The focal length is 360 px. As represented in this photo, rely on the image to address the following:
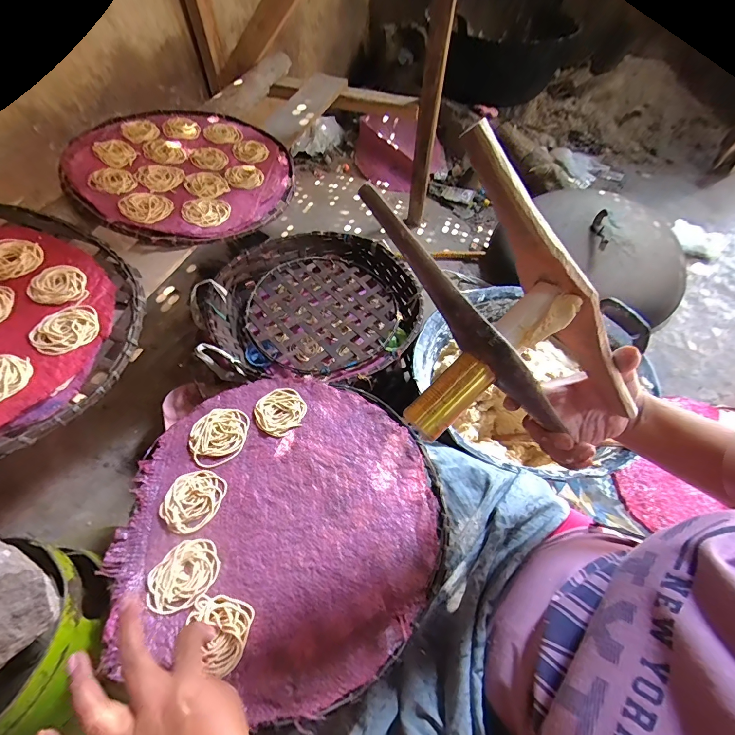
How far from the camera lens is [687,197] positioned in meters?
1.177

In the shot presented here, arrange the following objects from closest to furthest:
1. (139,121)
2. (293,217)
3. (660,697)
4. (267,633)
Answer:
(660,697) < (267,633) < (139,121) < (293,217)

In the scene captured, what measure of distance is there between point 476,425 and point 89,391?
2.008 ft

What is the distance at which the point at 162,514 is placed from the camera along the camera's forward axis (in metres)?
0.410

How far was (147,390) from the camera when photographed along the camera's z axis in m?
0.828

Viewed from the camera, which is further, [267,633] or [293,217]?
[293,217]

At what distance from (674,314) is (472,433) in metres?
0.700

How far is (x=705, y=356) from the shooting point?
2.806ft

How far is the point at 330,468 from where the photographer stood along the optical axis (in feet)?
1.449

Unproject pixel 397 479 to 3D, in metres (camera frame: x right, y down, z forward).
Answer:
(0.036, 0.134, 0.428)

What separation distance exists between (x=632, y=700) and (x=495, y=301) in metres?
0.675

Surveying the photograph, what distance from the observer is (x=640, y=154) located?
51.59 inches

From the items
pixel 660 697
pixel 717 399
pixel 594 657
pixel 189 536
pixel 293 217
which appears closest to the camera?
pixel 660 697

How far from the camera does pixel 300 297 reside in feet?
2.711

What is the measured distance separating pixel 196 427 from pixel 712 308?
1.260 meters

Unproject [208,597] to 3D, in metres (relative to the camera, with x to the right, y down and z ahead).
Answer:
(-0.161, 0.233, 0.364)

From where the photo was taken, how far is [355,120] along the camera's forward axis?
1.375m

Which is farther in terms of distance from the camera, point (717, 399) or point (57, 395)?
point (717, 399)

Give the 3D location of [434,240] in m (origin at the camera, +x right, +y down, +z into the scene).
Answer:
(0.212, -0.401, 1.133)

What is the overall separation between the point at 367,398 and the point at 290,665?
11.49 inches

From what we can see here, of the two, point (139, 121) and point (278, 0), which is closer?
point (139, 121)

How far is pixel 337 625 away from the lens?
0.346m

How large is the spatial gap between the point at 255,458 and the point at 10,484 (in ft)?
2.026
